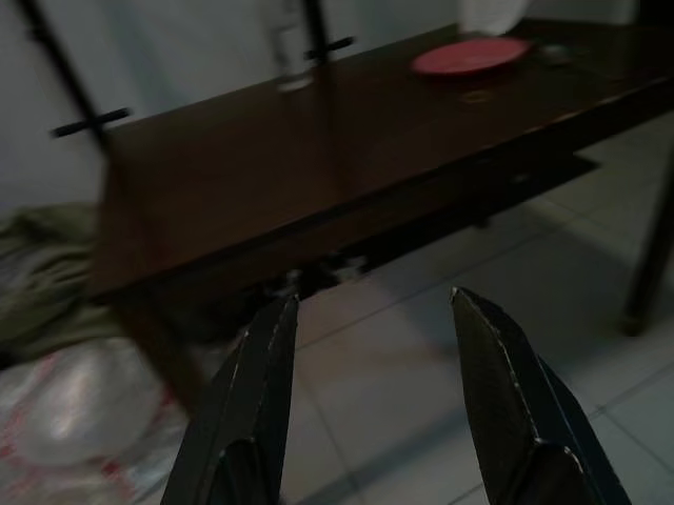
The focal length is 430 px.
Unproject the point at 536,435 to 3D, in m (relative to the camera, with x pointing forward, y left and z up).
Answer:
(0.069, -0.031, -0.029)

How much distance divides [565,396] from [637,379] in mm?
1107

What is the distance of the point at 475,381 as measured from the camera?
9.2 centimetres

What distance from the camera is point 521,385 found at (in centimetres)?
7.6

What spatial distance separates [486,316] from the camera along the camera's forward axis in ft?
0.30

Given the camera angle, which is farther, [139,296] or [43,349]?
[43,349]

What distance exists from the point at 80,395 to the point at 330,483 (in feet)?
1.84

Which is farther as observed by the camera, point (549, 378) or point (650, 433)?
point (650, 433)

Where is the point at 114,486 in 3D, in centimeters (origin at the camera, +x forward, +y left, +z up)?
(103.0, 54.5, -55.1)

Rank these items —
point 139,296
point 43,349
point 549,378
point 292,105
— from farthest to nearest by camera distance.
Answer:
point 43,349 > point 292,105 > point 139,296 > point 549,378

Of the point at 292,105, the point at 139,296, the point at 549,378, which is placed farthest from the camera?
the point at 292,105

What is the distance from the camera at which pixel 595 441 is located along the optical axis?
0.226 ft

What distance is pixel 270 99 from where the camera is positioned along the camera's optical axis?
873 millimetres

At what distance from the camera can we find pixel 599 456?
6.6cm

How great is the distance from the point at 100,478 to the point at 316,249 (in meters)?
0.93

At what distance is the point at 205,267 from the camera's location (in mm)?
448

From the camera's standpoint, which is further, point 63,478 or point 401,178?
point 63,478

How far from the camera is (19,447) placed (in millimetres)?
928

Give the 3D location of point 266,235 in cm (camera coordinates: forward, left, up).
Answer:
(45.4, 8.0, 2.0)

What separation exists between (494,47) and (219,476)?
3.160ft

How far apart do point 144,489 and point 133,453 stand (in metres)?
0.10

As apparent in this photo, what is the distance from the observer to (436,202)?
0.52m

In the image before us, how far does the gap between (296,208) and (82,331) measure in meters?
0.82
